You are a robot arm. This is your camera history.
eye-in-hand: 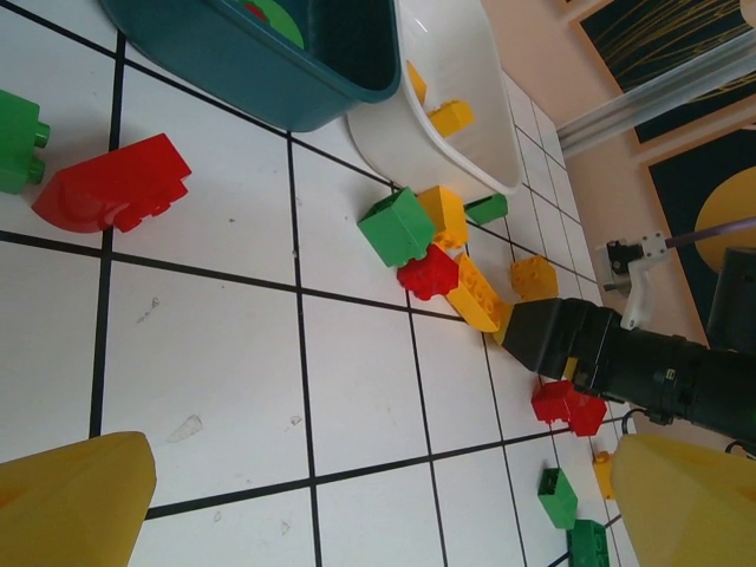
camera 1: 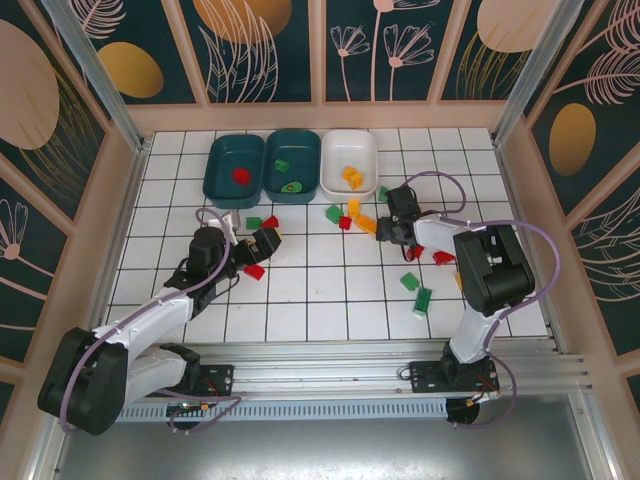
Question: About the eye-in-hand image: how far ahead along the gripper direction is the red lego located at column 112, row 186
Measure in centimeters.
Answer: 9.6 centimetres

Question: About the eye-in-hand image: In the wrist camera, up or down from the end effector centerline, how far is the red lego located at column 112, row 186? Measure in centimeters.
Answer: Up 3.0 centimetres

